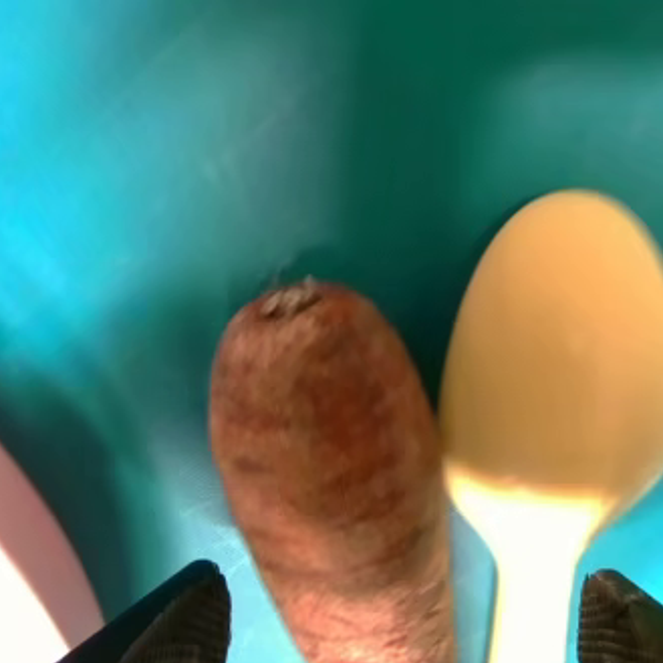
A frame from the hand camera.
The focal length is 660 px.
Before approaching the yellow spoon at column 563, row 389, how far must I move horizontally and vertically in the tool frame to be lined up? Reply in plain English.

Go 2.2 centimetres to the right and 3.1 centimetres up.

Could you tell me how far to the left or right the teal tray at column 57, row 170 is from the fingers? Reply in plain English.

Probably 4.3 centimetres to the left.

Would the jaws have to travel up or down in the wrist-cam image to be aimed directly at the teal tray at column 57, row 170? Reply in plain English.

Up.

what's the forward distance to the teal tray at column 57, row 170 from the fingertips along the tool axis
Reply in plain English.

I'd say 1.3 centimetres.

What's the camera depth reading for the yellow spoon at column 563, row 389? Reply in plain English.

Looks like 8.7 centimetres.

